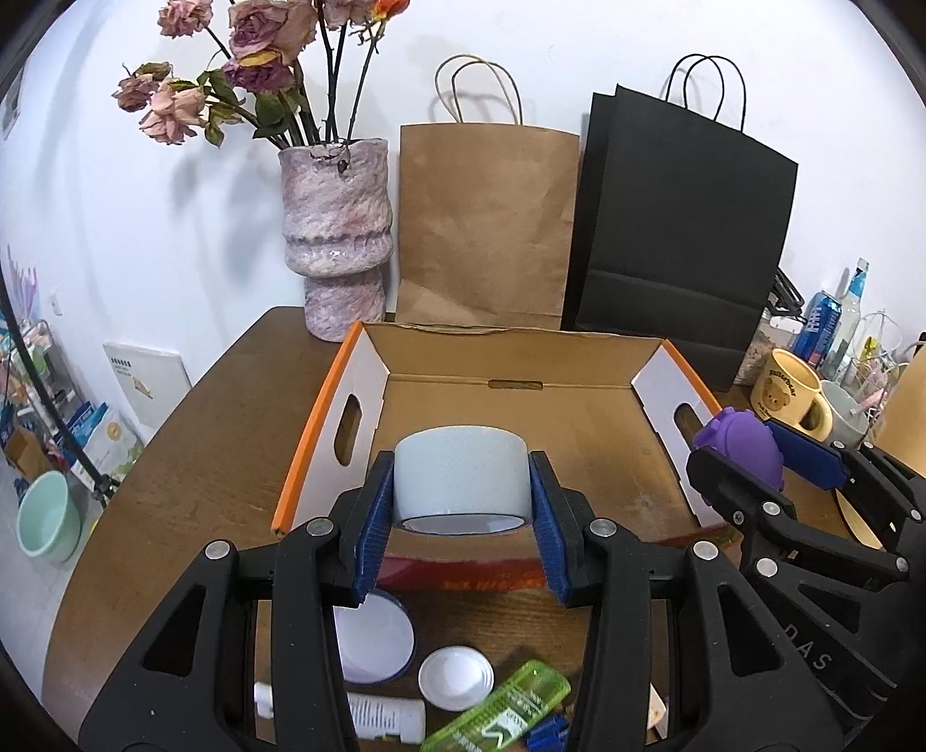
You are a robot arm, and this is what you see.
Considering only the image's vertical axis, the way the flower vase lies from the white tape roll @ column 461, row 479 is up.
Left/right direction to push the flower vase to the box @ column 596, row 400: right.
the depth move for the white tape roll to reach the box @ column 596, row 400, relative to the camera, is farther
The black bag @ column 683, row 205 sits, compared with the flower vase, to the right in the photo.
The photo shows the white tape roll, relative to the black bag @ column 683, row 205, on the left.
